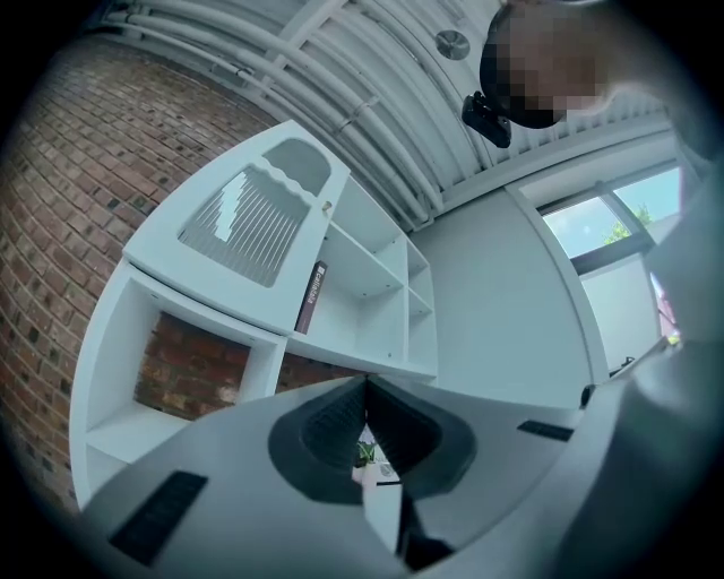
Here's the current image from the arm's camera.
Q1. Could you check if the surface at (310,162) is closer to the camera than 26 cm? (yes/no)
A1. no

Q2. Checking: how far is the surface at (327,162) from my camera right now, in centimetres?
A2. approximately 49.7 cm

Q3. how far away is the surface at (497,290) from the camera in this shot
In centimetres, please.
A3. approximately 89.1 cm

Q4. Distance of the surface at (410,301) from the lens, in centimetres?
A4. approximately 76.1 cm

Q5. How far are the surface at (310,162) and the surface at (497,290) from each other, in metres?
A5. approximately 1.155 m

